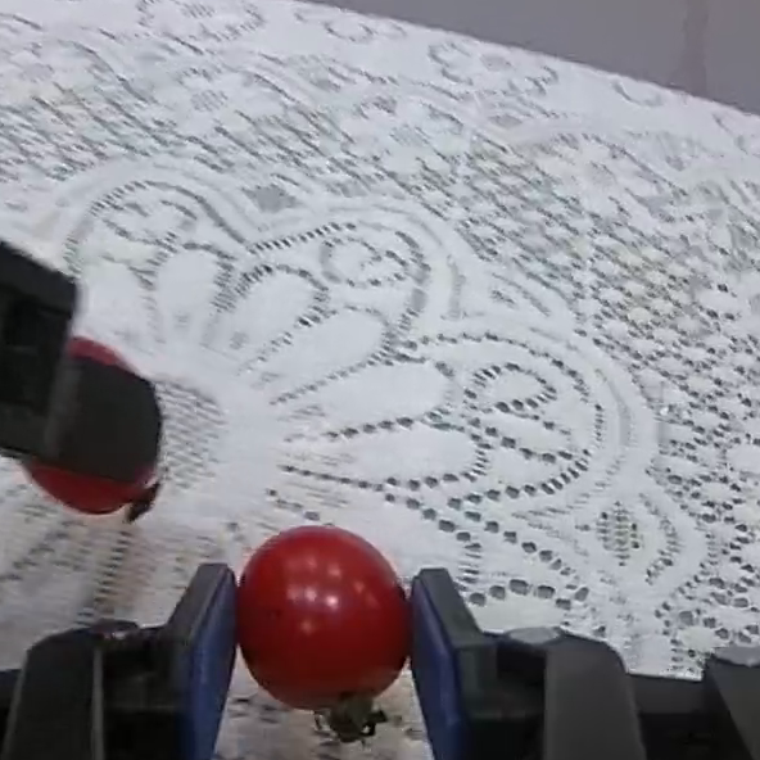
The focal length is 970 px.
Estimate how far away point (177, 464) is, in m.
0.226
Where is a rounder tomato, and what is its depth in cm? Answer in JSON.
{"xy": [322, 613], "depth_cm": 13.9}
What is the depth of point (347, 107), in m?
0.373
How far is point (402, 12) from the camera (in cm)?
144.2
